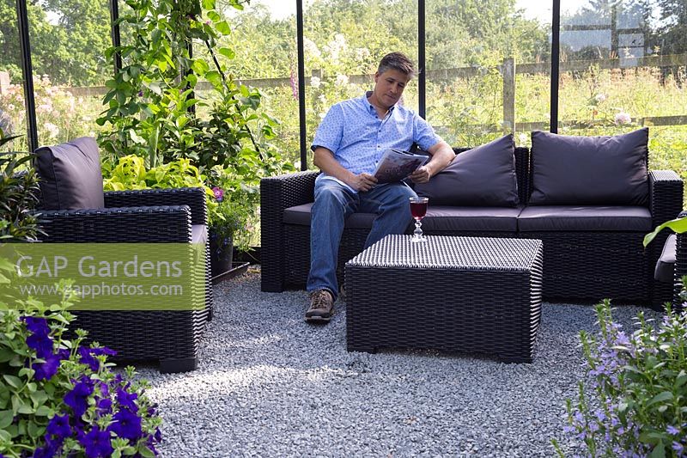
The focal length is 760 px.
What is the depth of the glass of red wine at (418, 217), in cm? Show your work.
Opposite edges: (418, 197), (416, 242)
Physical size ≈ 18.4 cm
Apparent size = √((418 - 416)² + (242 - 197)²) = 45 px
Distance = focal length · physical size / apparent size = 760 · 18.4 / 45 = 310.8 cm
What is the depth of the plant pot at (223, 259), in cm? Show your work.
Opposite edges: (216, 236), (217, 275)
Physical size ≈ 21.8 cm
Apparent size = √((217 - 216)² + (275 - 236)²) = 39 px
Distance = focal length · physical size / apparent size = 760 · 21.8 / 39 = 424.8 cm
